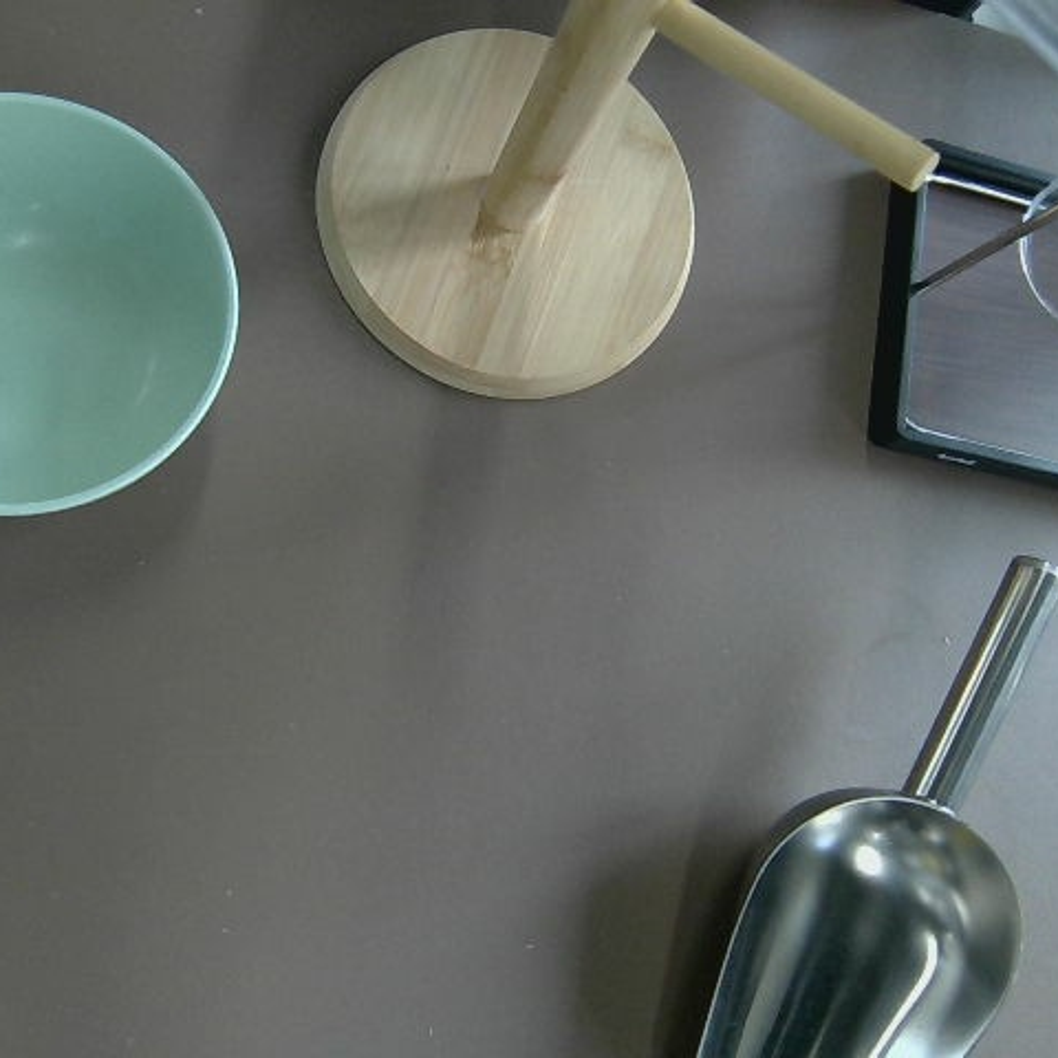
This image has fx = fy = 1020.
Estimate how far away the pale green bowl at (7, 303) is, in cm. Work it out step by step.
Actual span ≈ 13.2 cm
Edges: (3, 95), (3, 512)
Span in the image = 512 - 95 = 417 px
Distance = focal length × actual span / span in the image = 1020 × 13.2 / 417 = 32.3 cm
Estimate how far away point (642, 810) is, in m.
0.37
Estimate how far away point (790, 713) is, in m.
0.39
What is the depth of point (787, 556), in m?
0.40
